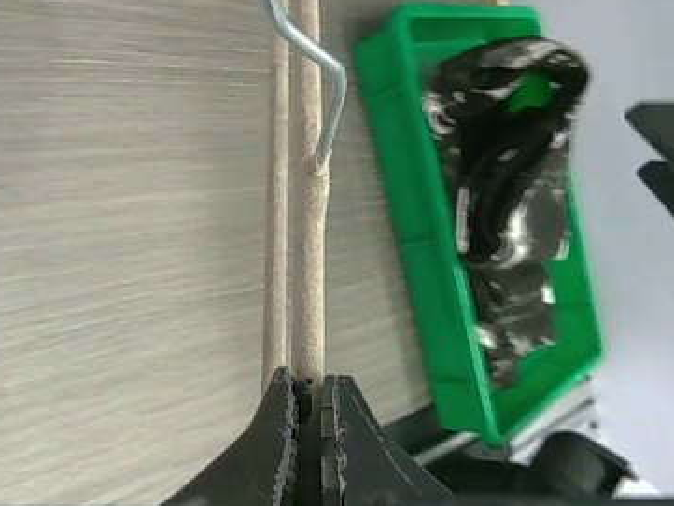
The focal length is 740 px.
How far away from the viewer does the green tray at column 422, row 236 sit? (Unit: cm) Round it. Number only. 61
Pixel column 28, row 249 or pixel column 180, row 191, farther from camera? pixel column 180, row 191
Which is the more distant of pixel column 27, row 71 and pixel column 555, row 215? pixel column 555, row 215
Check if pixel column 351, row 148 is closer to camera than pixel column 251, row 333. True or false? False
